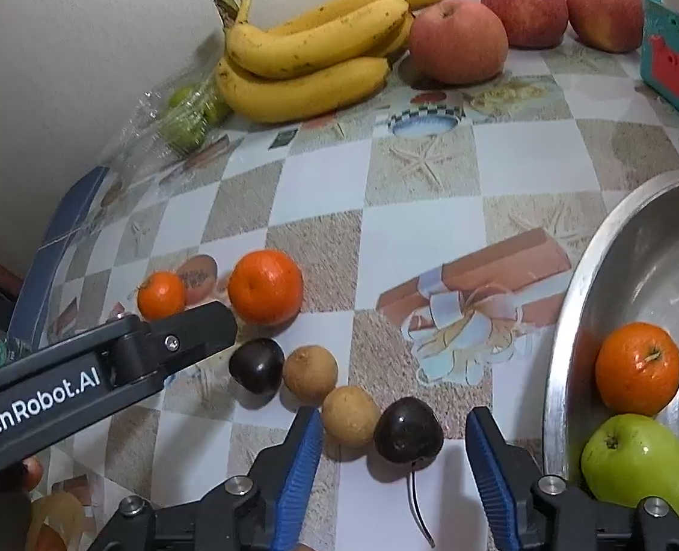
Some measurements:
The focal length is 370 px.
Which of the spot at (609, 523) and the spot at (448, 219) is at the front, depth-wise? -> The spot at (609, 523) is in front.
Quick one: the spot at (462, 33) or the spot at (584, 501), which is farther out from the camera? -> That would be the spot at (462, 33).
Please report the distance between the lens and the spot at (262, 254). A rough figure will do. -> Its depth is about 19 centimeters.
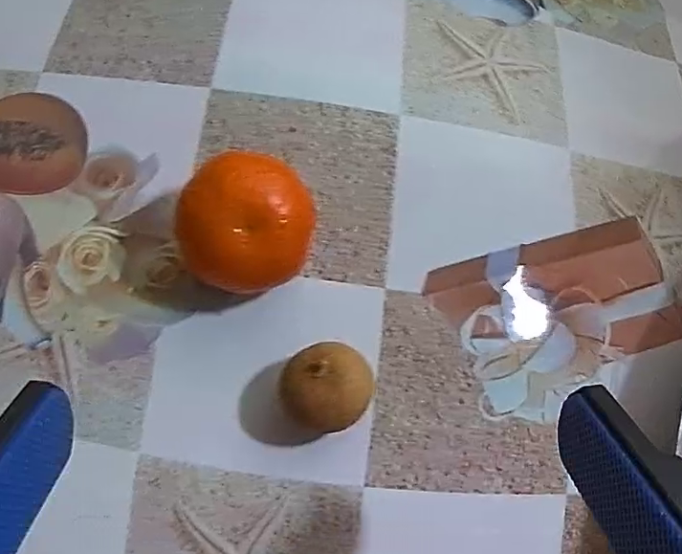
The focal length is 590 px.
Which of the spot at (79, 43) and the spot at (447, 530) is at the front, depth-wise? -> The spot at (447, 530) is in front.
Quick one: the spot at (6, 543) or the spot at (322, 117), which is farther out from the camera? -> That would be the spot at (322, 117).
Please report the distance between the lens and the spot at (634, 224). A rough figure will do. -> Its depth is about 20 centimeters.
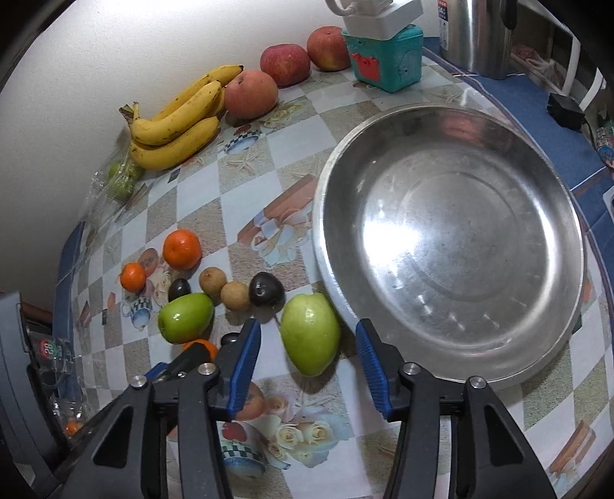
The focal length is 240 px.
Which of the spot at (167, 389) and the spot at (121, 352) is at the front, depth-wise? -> The spot at (167, 389) is in front.
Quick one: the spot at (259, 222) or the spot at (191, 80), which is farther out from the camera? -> That would be the spot at (191, 80).
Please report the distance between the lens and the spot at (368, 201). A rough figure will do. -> Its depth is about 18 centimeters.
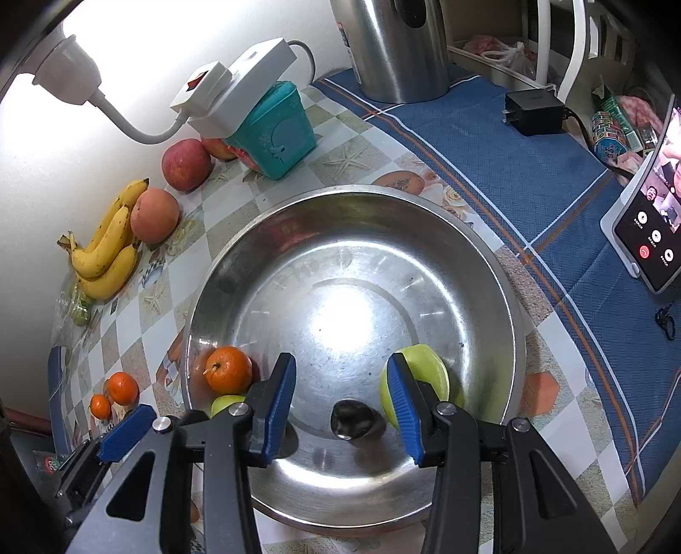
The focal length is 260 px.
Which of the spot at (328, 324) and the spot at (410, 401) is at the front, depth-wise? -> The spot at (410, 401) is in front.
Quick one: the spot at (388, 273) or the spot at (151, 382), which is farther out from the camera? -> That would be the spot at (151, 382).
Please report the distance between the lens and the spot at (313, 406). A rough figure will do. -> Its depth is about 17 centimeters.
